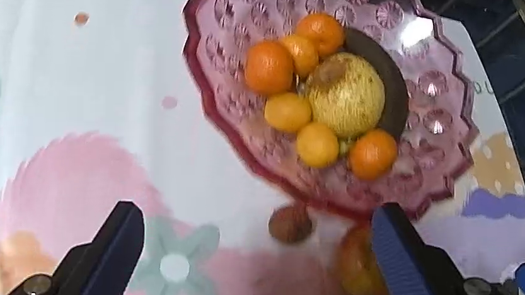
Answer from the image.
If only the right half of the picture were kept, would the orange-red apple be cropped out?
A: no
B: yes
A
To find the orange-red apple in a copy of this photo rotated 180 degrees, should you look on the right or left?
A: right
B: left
B
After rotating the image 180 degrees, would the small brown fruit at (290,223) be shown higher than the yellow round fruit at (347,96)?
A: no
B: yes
B
